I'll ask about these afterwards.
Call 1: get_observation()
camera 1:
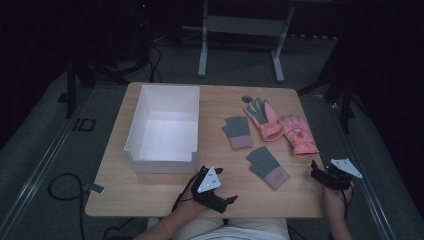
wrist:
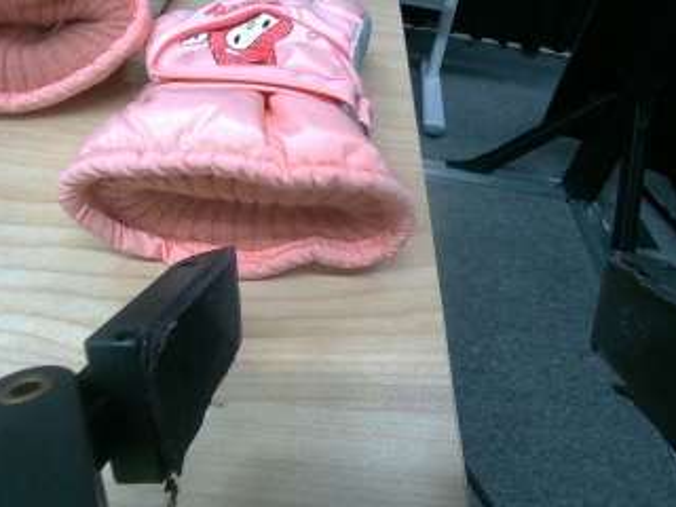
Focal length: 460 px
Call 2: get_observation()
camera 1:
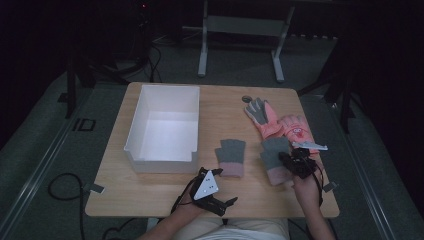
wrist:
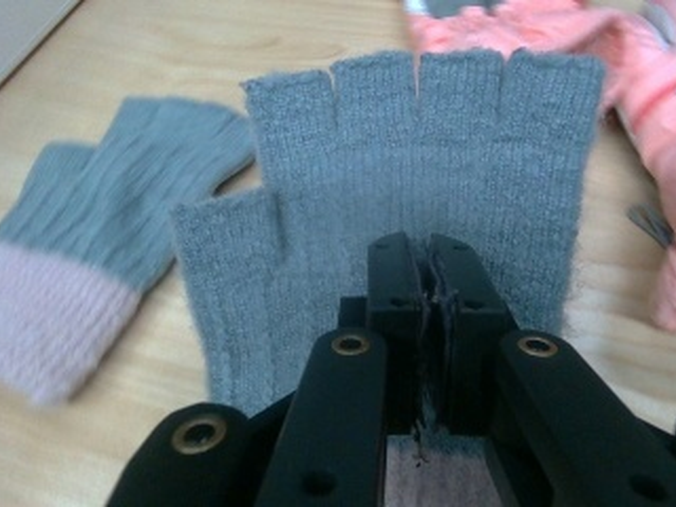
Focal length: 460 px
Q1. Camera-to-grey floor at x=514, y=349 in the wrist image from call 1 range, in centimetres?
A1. 87.2 cm

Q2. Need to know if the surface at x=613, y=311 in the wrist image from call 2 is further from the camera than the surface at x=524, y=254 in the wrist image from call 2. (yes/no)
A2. yes

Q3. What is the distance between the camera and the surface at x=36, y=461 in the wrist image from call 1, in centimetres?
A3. 5.0 cm

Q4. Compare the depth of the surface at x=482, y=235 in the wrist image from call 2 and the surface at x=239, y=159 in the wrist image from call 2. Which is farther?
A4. the surface at x=239, y=159 in the wrist image from call 2

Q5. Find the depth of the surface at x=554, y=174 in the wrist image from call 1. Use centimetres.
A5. 131.9 cm

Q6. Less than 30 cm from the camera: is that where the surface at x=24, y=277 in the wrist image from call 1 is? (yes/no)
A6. yes

